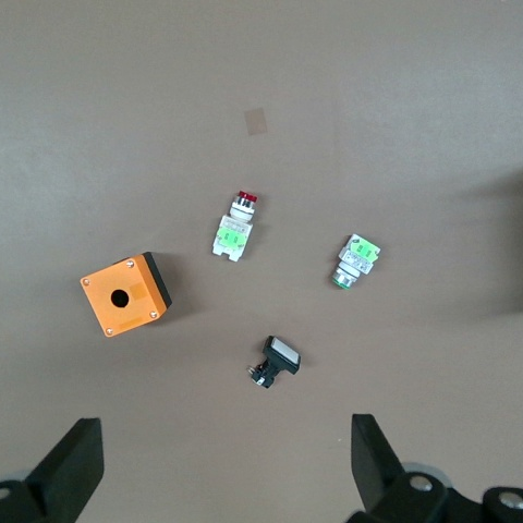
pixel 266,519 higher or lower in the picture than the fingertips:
Lower.
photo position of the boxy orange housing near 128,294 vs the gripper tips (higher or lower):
Higher.
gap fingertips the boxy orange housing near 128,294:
14 in.
